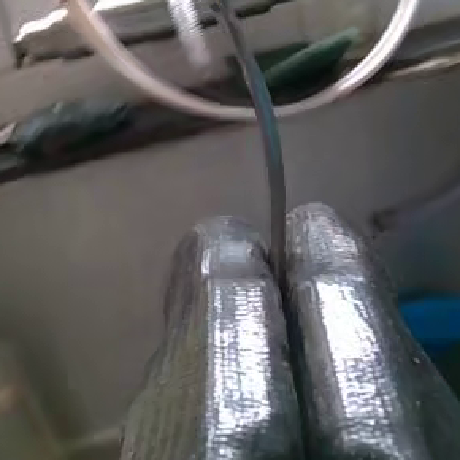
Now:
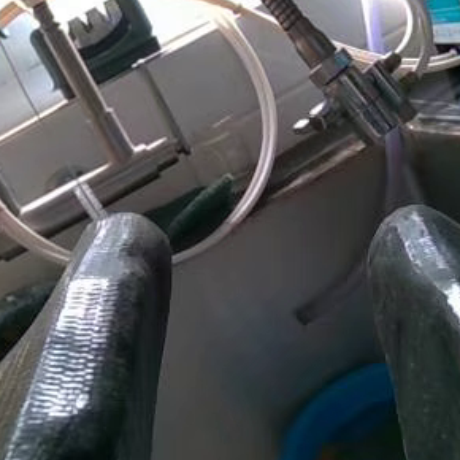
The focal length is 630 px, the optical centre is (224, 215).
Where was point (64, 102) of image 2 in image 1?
out of view
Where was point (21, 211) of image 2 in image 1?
[97, 5]
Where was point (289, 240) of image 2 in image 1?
[394, 131]
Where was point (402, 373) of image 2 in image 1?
on the gripper
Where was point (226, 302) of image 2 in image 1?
[301, 180]
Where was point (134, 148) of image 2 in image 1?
out of view
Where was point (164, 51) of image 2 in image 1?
out of view
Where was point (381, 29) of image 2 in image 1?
out of view
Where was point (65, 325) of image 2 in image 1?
on the gripper
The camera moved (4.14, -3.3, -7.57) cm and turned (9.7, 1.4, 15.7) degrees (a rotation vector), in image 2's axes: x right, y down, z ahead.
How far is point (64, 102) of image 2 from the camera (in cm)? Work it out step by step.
In image 1: out of view, so can't triangulate
Depth ≈ 50.3 cm
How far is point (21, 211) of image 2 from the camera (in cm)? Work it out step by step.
In image 1: (97, 5)
Lens distortion: small
Without the rotation = (97, 5) rotated by (-9.7, -1.4, -15.7) degrees = (49, 158)
Disparity in y = 158 − 211 = -53 px
Pixels from centre = 158 − 215 = -57 px
Depth = (focal length × move down − pixels from centre × move ahead) / disparity = (630 × (-3.3) − (-57) × (-7.57)) / (-53) = (-2079 − 431.49) / (-53) = -2510.49 / (-53) = 47.4 cm
